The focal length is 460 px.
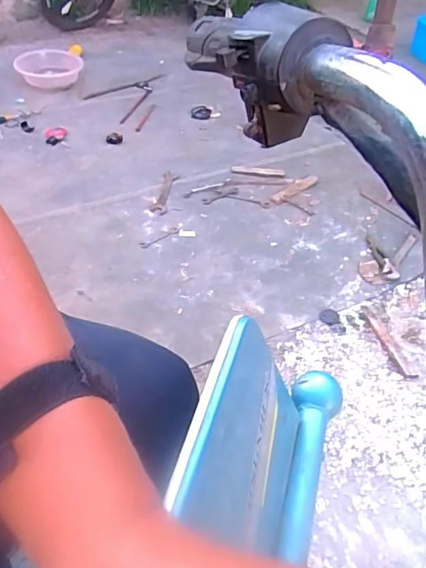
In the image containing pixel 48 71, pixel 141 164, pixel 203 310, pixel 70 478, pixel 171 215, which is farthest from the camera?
pixel 48 71

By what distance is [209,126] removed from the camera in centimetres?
209.9

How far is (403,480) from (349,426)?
162mm

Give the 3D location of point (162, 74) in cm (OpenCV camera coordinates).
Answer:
(-27.3, -112.5, 244.3)

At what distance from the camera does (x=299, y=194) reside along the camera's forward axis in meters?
1.720

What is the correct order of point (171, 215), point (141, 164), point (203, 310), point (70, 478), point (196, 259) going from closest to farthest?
point (70, 478) → point (203, 310) → point (196, 259) → point (171, 215) → point (141, 164)

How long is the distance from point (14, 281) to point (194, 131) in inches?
77.13

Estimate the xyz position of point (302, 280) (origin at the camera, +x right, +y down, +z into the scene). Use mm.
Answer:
(280, -12, 1435)

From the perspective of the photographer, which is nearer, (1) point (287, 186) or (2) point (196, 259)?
(2) point (196, 259)

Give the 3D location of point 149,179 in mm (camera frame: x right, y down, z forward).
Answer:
(-244, -402, 1762)

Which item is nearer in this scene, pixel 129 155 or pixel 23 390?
pixel 23 390

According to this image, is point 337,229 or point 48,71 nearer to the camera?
point 337,229

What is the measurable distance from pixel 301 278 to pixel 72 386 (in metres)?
1.292

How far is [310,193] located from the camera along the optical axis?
1732 millimetres

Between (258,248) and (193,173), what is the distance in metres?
0.478

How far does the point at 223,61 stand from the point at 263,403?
0.830ft

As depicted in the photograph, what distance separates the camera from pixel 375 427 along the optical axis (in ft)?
3.680

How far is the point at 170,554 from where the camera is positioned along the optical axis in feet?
0.520

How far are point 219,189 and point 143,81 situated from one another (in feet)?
3.374

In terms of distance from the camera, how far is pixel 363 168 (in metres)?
1.900

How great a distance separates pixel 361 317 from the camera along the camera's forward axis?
4.419 ft

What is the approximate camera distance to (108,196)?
1707 mm

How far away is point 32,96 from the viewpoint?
2156mm
